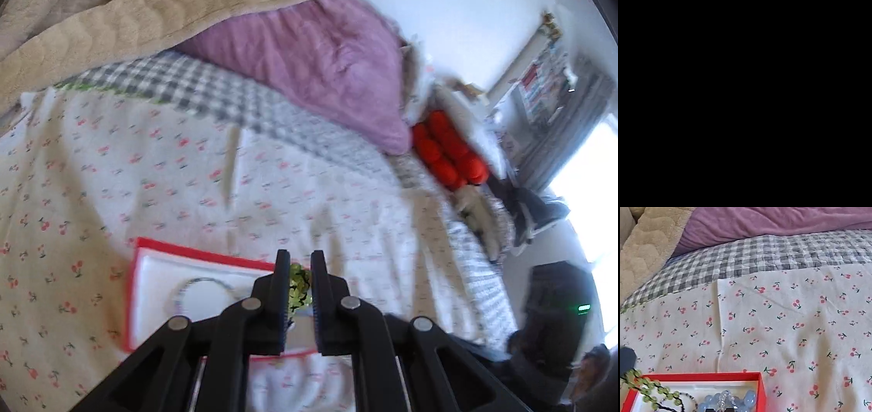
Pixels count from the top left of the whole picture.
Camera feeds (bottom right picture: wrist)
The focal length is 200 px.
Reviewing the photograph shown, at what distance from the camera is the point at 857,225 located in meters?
0.485

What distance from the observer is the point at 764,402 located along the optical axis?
0.230m

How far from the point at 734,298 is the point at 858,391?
248mm

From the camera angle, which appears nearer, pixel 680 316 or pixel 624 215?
pixel 680 316

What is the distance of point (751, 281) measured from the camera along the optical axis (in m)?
0.368

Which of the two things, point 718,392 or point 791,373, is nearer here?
point 718,392

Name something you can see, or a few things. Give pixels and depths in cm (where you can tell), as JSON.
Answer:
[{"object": "pale blue beaded bracelet", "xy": [746, 401]}, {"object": "cherry-print sheet", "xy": [853, 335], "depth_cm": 26.2}, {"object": "red box", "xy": [761, 394], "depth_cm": 21.1}]

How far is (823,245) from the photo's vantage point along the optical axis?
0.427 m

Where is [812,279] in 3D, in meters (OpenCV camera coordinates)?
(0.116, -0.057, 0.349)

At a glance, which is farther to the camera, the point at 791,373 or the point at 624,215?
the point at 624,215

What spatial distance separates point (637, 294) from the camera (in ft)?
1.600

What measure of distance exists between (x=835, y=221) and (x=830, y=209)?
3.9 centimetres

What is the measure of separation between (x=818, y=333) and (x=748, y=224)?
1.254 feet

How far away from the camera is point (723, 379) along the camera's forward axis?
0.753 ft

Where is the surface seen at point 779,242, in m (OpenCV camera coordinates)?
(0.085, -0.168, 0.485)

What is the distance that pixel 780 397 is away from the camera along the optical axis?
239 mm

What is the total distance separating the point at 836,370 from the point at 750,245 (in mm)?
360

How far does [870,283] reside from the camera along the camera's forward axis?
12.43 inches
